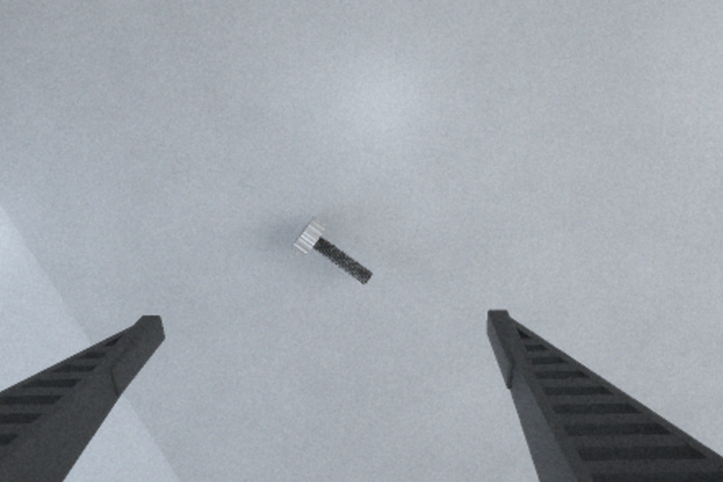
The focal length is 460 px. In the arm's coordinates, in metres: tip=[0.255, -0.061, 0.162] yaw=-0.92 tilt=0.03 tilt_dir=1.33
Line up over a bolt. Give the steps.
Bolt: at (329, 250)
Going straight down, the gripper lands at: (354, 216)
Error right in the image ≈ -0.012 m
Error up in the image ≈ -0.014 m
Image right, in the arm's axes = (cos(yaw), sin(yaw)) = (cos(-0.92), sin(-0.92)) = (0.606, -0.796)
Image up, in the arm's axes = (-sin(yaw), cos(yaw)) = (0.796, 0.606)
Move = error right × image right + error up × image up = -0.012 × (0.606, -0.796) + (-0.014) × (0.796, 0.606) = (-0.018, 0.001) m
New position = tip + move = (0.255, -0.061) + (-0.018, 0.001) = (0.237, -0.060) m
Distance to move = √((-0.018)² + 0.001²) = 0.018 m
Lined up already (within 0.02 m)? 0.018 < 0.02, so yes
